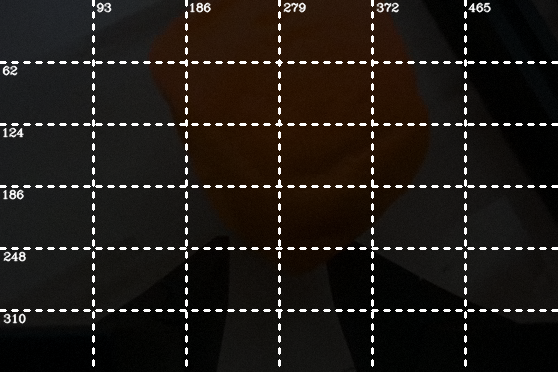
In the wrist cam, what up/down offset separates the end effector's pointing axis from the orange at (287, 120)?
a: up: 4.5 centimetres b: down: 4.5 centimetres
a
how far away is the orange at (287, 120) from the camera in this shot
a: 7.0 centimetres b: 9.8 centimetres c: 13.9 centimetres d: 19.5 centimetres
a
